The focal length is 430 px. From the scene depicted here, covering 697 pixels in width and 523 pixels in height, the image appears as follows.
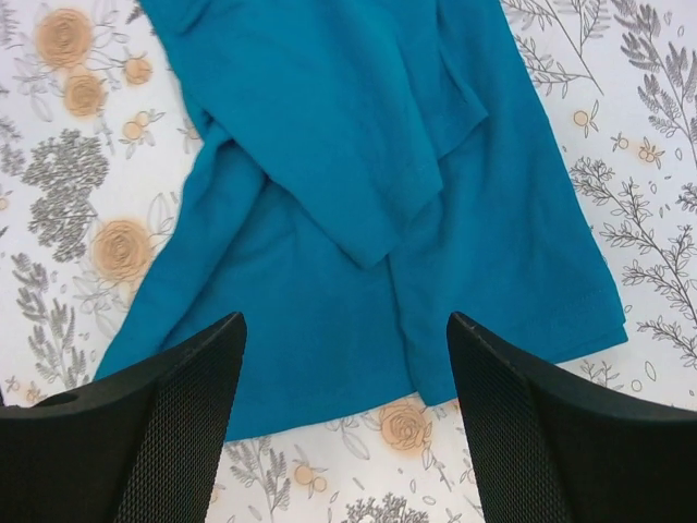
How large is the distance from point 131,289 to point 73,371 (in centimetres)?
6.5

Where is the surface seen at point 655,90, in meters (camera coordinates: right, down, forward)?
(0.175, -0.100, 0.241)

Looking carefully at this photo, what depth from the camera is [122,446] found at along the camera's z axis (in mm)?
71

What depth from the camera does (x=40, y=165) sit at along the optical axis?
277 millimetres

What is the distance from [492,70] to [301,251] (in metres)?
0.151

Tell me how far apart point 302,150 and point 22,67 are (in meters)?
0.208

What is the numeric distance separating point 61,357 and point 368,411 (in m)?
0.199

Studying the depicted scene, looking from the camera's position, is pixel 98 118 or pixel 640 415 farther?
pixel 98 118

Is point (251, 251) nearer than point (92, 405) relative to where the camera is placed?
No

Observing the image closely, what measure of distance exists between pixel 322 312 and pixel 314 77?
133 millimetres

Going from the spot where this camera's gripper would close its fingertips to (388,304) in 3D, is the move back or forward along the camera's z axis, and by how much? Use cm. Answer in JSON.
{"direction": "forward", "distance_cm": 10.2}

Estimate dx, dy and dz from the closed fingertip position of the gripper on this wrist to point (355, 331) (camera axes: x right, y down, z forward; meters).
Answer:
(0.005, 0.019, 0.103)

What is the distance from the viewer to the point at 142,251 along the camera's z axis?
0.269m

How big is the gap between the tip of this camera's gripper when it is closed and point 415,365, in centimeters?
11.2

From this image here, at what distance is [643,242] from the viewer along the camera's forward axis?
24.0 cm

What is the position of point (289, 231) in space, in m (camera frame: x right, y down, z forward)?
(-0.036, -0.021, 0.257)

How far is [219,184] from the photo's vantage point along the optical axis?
0.234 metres

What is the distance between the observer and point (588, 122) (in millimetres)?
245

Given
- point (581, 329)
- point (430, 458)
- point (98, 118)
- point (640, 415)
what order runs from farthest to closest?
point (98, 118) → point (430, 458) → point (581, 329) → point (640, 415)

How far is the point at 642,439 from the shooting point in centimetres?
5.0

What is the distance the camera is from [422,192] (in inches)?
8.59

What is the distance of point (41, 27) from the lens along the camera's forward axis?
280 millimetres

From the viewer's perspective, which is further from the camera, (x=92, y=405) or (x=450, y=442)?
(x=450, y=442)

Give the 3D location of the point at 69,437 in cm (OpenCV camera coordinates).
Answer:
(-3.8, 2.3, 5.8)

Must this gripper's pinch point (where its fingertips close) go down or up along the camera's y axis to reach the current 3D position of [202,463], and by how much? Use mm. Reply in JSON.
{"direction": "down", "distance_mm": 31}

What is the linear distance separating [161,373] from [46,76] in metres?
0.288

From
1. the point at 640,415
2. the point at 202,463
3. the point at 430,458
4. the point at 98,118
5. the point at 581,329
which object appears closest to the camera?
the point at 640,415
